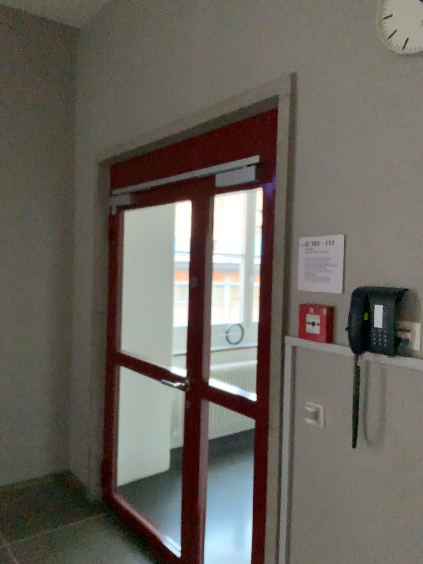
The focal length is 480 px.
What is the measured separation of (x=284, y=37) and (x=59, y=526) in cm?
305

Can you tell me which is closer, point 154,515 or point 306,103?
point 306,103

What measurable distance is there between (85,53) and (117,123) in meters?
0.90

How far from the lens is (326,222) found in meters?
1.75

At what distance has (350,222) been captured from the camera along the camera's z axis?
167 centimetres

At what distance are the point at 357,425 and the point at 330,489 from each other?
0.97ft

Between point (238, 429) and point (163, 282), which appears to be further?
point (238, 429)

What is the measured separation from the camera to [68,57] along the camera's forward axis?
362cm

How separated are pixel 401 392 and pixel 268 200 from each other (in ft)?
2.95

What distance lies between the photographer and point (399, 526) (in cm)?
150

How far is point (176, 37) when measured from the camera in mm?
2566

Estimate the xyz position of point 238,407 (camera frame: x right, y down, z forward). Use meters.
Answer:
(0.13, 0.60, 2.18)

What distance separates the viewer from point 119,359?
121 inches

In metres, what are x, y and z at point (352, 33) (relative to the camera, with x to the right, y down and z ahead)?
(0.49, -0.85, 1.66)

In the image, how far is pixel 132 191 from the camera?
2.98 m

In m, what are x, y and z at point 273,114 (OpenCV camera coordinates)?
(0.27, -0.69, 2.03)

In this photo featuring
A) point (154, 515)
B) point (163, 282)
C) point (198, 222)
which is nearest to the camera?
point (198, 222)

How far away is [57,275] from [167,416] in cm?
144

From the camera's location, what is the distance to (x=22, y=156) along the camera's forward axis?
11.2 feet

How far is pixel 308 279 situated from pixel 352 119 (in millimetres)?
593

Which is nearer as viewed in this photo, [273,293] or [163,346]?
[273,293]

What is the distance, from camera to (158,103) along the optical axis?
267 centimetres

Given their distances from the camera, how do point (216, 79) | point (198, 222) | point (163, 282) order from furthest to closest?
1. point (163, 282)
2. point (198, 222)
3. point (216, 79)
